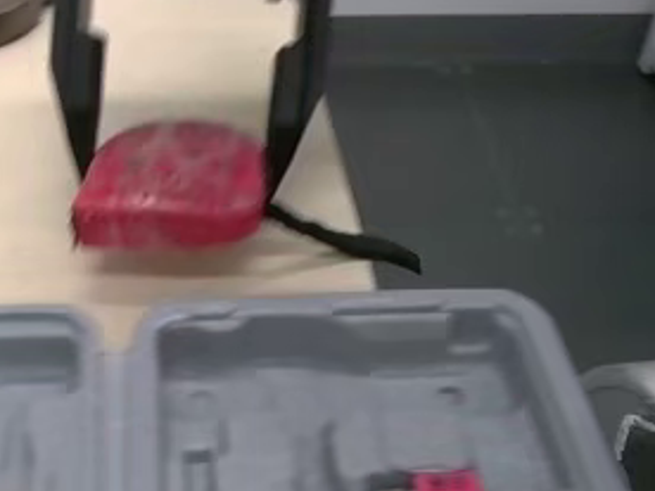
Q1. Is pixel (x=150, y=449) out past 14 centimetres from the camera? (Y/N)
A1. Y

Q2. pixel (x=459, y=338) or pixel (x=297, y=252) nearer to camera
A2. pixel (x=459, y=338)

Q3. Depth of pixel (x=278, y=397) from the viewer?
A3. 25.8 centimetres

Q4. How far apart are pixel (x=459, y=338) and pixel (x=278, y=397) in real space, point to point?
A4. 5.6 centimetres

Q5. When you look at this picture and think about how far things are from the camera, which would you say is nearer, pixel (x=250, y=245) or pixel (x=354, y=423)?
A5. pixel (x=354, y=423)

Q6. what depth is pixel (x=276, y=487) at
A6. 22.8 centimetres

